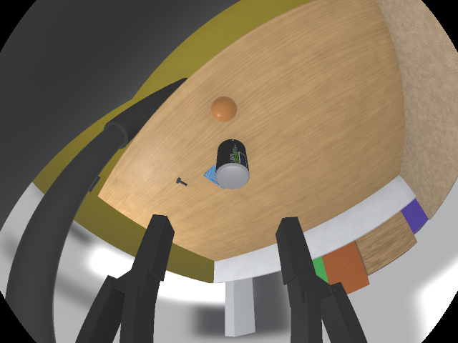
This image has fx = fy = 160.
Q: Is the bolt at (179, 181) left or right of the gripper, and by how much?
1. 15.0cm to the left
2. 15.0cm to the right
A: 1
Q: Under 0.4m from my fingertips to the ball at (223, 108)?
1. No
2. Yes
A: 2
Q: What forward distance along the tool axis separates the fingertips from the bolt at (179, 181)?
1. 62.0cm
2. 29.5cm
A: 2
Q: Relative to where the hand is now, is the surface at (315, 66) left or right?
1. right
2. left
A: 1
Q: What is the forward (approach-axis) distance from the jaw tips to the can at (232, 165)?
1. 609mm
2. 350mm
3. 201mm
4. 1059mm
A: 3
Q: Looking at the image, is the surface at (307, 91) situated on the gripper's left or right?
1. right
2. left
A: 1
